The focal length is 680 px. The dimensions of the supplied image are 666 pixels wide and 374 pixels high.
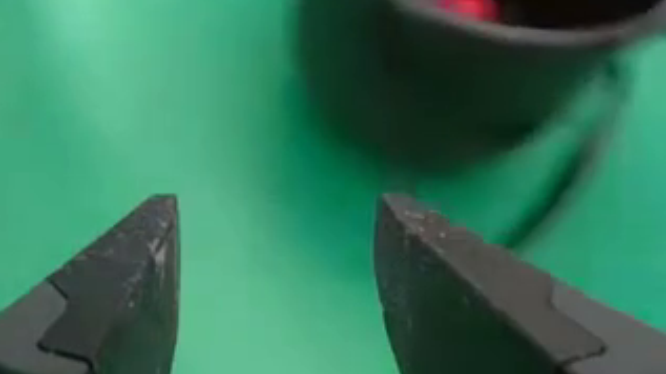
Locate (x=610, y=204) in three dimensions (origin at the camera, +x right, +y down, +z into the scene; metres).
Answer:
(0.142, 0.008, 0.389)

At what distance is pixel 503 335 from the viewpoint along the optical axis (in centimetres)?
7.4

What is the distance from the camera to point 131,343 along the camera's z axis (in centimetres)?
7.0

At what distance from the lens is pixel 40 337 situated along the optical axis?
6.0 centimetres

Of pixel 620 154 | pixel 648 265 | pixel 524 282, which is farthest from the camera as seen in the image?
pixel 620 154

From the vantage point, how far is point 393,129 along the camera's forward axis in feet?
1.058

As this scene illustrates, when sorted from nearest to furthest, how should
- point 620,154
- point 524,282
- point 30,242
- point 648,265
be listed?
point 524,282
point 30,242
point 648,265
point 620,154

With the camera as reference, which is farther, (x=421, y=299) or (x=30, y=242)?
(x=30, y=242)

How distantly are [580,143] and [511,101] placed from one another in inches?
5.12

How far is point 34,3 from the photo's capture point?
0.387 metres

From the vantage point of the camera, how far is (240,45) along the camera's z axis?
0.399 m

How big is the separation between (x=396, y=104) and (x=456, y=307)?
225mm

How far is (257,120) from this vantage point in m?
0.375

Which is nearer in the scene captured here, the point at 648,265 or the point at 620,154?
the point at 648,265

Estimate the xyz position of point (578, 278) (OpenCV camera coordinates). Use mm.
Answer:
(117, 43, 364)

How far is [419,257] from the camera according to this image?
92 mm

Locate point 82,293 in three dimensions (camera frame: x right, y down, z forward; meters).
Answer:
(-0.026, 0.011, 0.069)

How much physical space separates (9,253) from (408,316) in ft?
0.895

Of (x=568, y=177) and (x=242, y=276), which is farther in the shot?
(x=568, y=177)

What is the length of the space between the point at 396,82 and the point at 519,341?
224 millimetres

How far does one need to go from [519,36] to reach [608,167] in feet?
0.572

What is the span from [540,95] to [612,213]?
0.405 ft

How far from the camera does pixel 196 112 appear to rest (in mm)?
371
